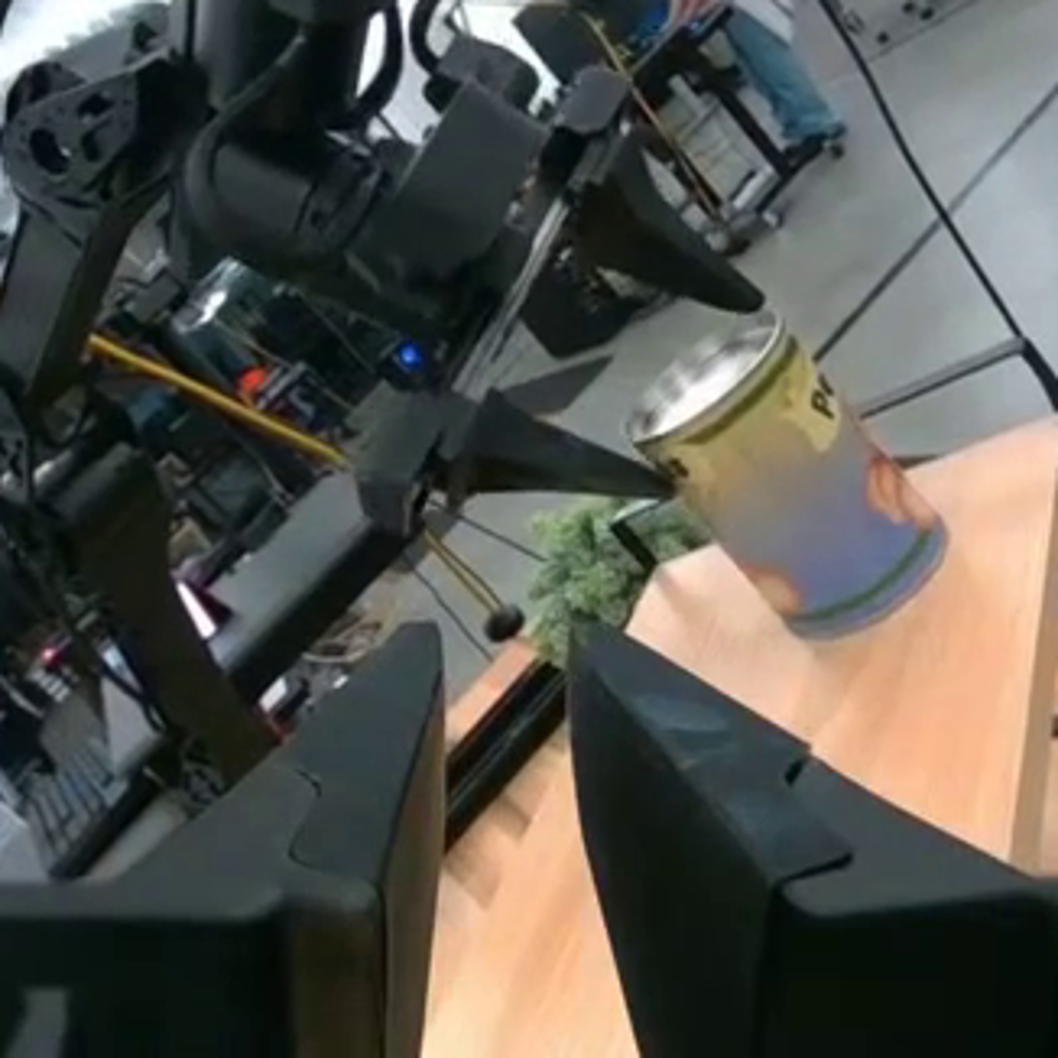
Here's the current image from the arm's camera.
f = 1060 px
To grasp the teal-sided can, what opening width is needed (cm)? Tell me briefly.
Edge to edge, the teal-sided can spans 6.4cm.
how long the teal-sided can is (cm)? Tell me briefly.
Physically, the teal-sided can is about 11.1cm in length.
